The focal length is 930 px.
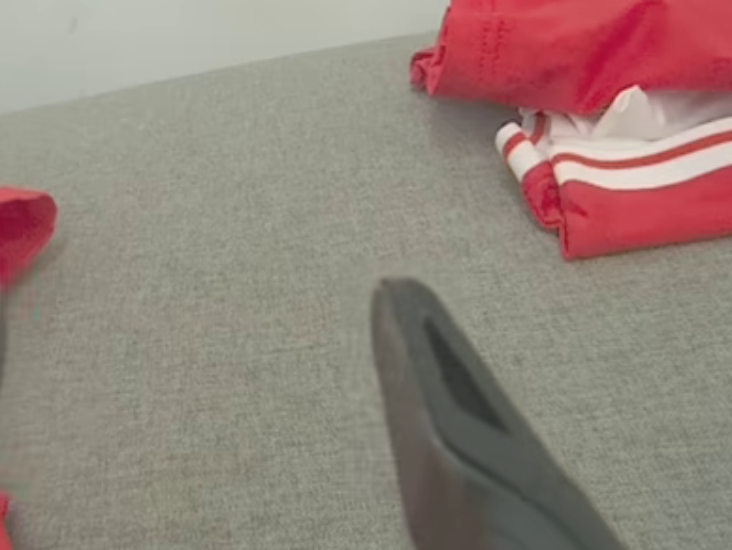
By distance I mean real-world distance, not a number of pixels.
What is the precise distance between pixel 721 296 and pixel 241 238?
143 mm

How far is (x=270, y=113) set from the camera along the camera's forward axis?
39.2 centimetres

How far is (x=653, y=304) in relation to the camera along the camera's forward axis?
0.26m

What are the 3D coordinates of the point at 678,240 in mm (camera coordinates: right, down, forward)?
(88, -10, 278)

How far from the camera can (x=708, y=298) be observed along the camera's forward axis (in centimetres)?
26.1

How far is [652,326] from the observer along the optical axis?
25.4 cm

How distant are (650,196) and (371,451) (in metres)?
0.12

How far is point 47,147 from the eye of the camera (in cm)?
39.2

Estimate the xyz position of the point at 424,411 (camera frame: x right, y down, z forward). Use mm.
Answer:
(6, 13, 91)

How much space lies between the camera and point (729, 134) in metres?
0.29

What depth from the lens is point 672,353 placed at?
246mm

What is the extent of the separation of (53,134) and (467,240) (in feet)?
0.71

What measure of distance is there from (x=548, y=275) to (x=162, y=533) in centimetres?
13.2

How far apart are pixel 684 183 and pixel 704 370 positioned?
6.9 cm

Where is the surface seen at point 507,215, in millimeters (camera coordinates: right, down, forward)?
(44, -19, 300)

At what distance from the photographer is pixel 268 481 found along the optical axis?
222 millimetres

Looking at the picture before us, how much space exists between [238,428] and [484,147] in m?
0.15

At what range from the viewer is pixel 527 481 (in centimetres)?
8.3
